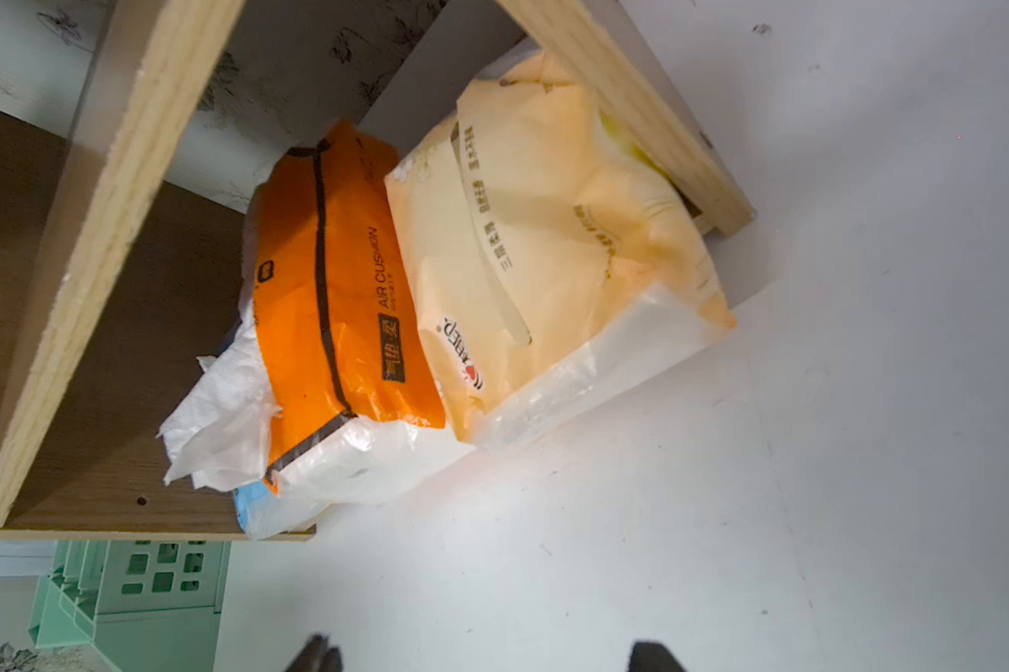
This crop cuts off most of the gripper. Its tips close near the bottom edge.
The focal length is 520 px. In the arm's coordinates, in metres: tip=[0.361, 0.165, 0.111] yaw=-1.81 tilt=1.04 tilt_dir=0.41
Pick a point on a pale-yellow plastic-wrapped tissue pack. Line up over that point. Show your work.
Pale-yellow plastic-wrapped tissue pack: pixel (553, 247)
Spot straight below the gripper: (713, 619)
Gap right in the picture ~ -0.005 m
Gap up in the picture ~ 0.099 m
Picture right, in the arm's axes = (cos(yaw), sin(yaw)) = (cos(-1.81), sin(-1.81)) = (-0.237, -0.972)
Picture up, in the arm's axes = (-sin(yaw), cos(yaw)) = (0.972, -0.237)
Move = gap right * picture right + gap up * picture up = -0.005 * (-0.237, -0.972) + 0.099 * (0.972, -0.237) = (0.097, -0.019) m
New position = tip + move = (0.361, 0.165) + (0.097, -0.019) = (0.458, 0.146) m
Length of the move = sqrt(0.097**2 + (-0.019)**2) = 0.099 m
Lined up before moving (within 0.02 m)? 0.099 >= 0.02, so no
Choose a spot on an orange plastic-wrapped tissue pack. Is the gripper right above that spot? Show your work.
Orange plastic-wrapped tissue pack: pixel (345, 298)
Spot straight below the gripper: (713, 619)
Gap right in the picture ~ -0.087 m
Gap up in the picture ~ 0.102 m
Picture right, in the arm's axes = (cos(yaw), sin(yaw)) = (cos(-1.81), sin(-1.81)) = (-0.237, -0.972)
Picture up, in the arm's axes = (-sin(yaw), cos(yaw)) = (0.972, -0.237)
Move = gap right * picture right + gap up * picture up = -0.087 * (-0.237, -0.972) + 0.102 * (0.972, -0.237) = (0.120, 0.060) m
New position = tip + move = (0.361, 0.165) + (0.120, 0.060) = (0.481, 0.225) m
Length of the move = sqrt(0.120**2 + 0.060**2) = 0.134 m
Lined up (within 0.02 m)? 0.134 >= 0.02, so no
